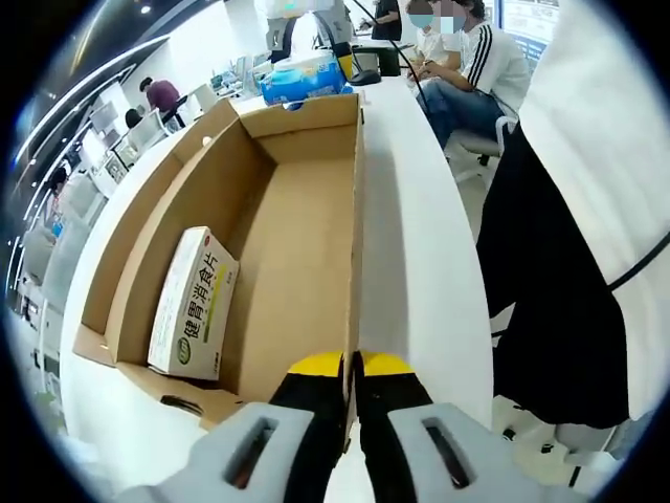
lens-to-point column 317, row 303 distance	7 inches
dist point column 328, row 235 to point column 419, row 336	5 inches
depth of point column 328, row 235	8 inches
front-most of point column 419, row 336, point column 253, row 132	Point column 419, row 336
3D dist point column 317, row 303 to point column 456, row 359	5 inches
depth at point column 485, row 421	4 inches
